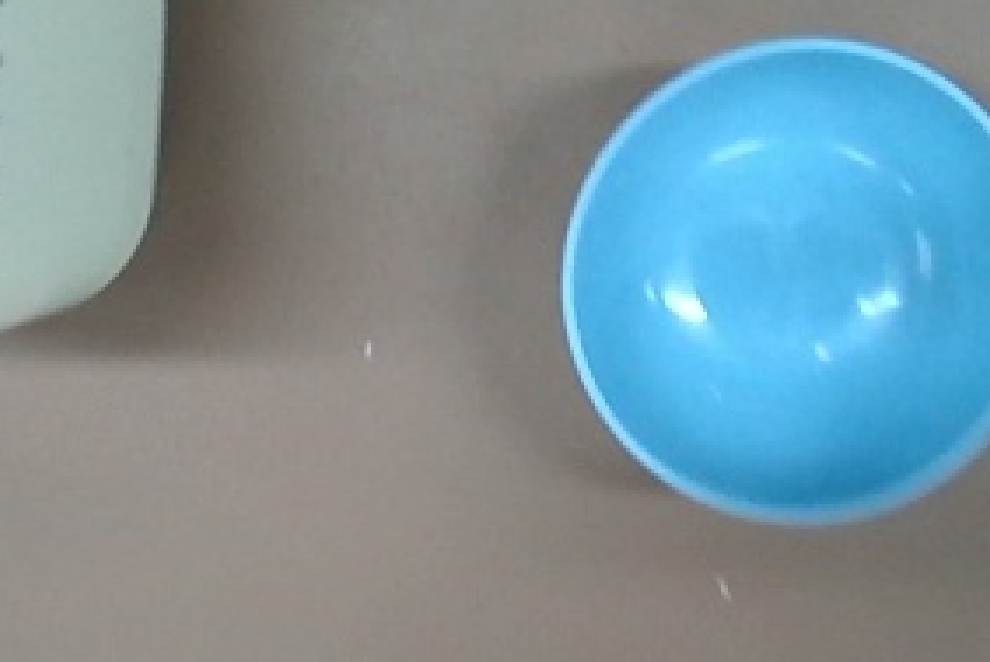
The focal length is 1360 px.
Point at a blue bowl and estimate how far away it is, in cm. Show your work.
Position in the image: (806, 260)
Opposite edges: (808, 40), (808, 523)
Apparent size = 523 − 40 = 483 px
Physical size ≈ 13.7 cm
Distance from the camera = focal length × physical size / apparent size = 1360 × 13.7 / 483 = 38.6 cm
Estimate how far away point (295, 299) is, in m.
0.434
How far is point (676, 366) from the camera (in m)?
0.414
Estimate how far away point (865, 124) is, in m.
0.392
